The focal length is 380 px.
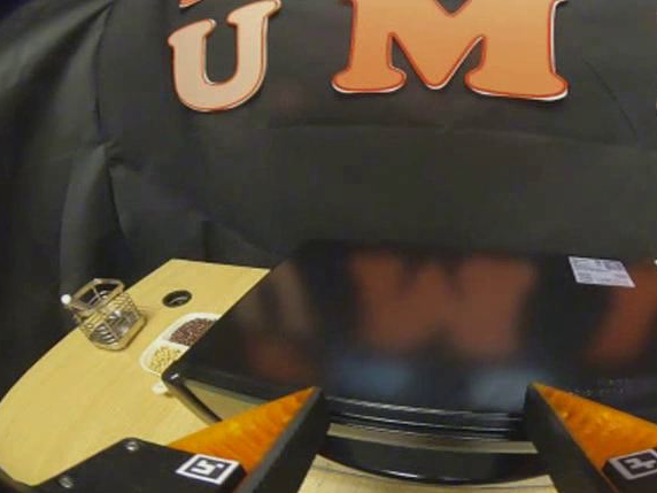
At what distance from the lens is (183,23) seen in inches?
23.98

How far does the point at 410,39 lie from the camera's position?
0.465 m

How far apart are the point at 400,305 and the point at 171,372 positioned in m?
0.173

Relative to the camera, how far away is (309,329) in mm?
256

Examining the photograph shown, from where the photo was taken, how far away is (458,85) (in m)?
0.477

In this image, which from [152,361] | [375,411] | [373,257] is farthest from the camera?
[152,361]

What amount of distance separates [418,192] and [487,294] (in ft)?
1.192

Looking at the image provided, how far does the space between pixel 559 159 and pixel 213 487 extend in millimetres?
588

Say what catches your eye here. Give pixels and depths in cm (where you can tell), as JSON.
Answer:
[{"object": "black toaster oven", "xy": [463, 329], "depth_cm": 23.2}, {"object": "wire basket", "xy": [105, 313]}, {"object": "small white dish", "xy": [178, 340], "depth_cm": 56.1}, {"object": "door handle", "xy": [429, 434], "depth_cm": 15.9}, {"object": "wooden table", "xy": [61, 398]}]

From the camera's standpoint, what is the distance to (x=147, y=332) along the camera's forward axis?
599 mm

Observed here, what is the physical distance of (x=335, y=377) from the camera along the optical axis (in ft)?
0.681

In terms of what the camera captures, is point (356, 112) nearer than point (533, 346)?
No

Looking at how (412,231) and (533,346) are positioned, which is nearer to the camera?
(533,346)

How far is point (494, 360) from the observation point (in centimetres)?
19.8

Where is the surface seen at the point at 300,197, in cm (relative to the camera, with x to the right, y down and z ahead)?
(-5.6, -10.6, 70.9)

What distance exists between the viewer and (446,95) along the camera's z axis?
1.620 ft

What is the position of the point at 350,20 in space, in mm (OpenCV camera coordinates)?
(7, -398, 484)

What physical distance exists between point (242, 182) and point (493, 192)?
1.596ft
